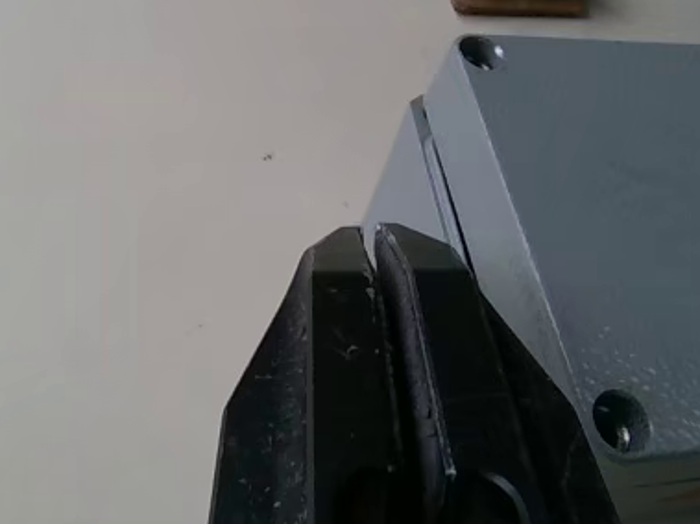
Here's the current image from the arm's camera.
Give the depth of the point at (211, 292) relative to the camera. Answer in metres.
0.152 m
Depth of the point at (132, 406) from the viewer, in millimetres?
137 mm
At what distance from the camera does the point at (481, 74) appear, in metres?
0.117 m
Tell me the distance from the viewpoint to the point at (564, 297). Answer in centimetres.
10.2 cm
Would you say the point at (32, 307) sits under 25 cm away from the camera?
yep
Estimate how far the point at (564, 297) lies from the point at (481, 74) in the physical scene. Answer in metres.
0.039 m
